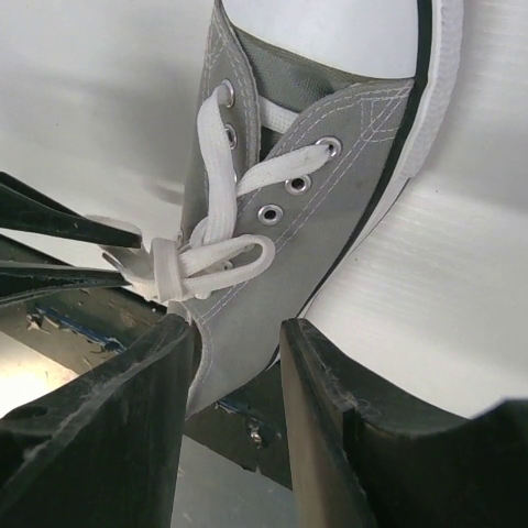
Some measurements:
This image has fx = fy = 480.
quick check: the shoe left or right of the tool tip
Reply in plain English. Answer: Right!
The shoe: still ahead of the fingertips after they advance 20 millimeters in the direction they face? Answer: yep
